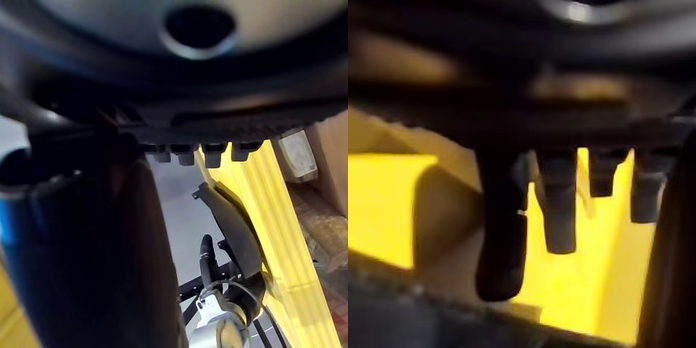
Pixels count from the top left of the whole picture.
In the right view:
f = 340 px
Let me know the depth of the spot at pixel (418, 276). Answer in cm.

12.0

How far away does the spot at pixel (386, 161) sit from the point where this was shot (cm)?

11.3

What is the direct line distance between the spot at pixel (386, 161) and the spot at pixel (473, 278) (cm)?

5.4

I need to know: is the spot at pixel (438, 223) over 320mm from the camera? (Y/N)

N.

